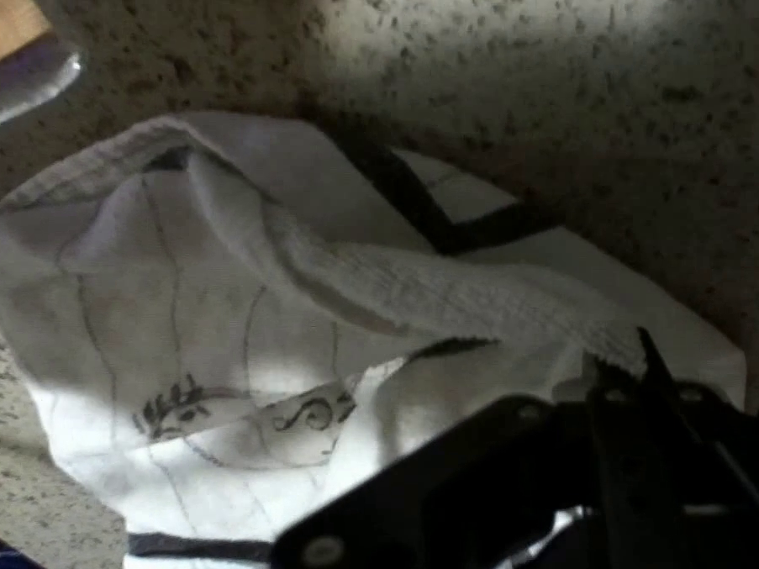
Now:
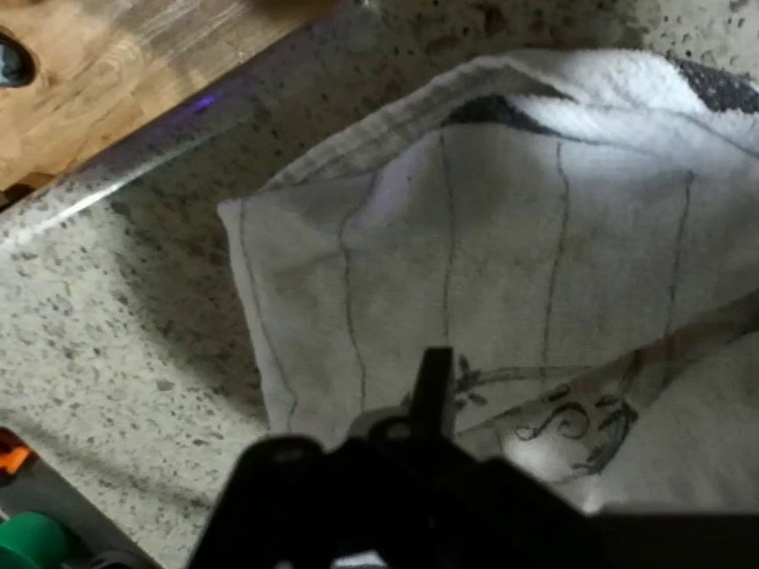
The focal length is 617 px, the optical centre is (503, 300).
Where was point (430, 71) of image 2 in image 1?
[135, 111]
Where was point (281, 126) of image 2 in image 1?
[7, 145]
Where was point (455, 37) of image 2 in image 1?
[151, 82]
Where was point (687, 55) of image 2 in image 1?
[356, 121]
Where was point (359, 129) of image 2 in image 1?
[77, 161]
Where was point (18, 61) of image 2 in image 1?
out of view
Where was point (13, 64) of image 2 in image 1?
out of view
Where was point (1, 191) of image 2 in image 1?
out of view
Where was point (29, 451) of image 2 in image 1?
out of view
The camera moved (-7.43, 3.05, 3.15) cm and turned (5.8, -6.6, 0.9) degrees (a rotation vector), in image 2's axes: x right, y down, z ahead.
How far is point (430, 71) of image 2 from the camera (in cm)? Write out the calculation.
In image 1: (135, 111)
Lens distortion: small
Corrected for the turn = (135, 111) rotated by (-5.8, 6.6, -0.9) degrees = (231, 191)
Disparity in x = 231 - 430 = -199 px
Pixels from centre = 231 - 503 = -272 px
Depth = (focal length * move right - pixels from centre * move ahead) / disparity = (617 * (-7.43) - (-272) * 3.15) / (-199) = (-4584.31 - (-856.8)) / (-199) = -3727.51 / (-199) = 18.7 cm
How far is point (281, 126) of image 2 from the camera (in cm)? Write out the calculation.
In image 1: (7, 145)
Lens distortion: small
Corrected for the turn = (7, 145) rotated by (-5.8, 6.6, -0.9) degrees = (120, 226)
Disparity in x = 120 - 281 = -161 px
Pixels from centre = 120 - 503 = -383 px
Depth = (focal length * move right - pixels from centre * move ahead) / disparity = (617 * (-7.43) - (-383) * 3.15) / (-161) = (-4584.31 - (-1206.45)) / (-161) = -3377.86 / (-161) = 21.0 cm
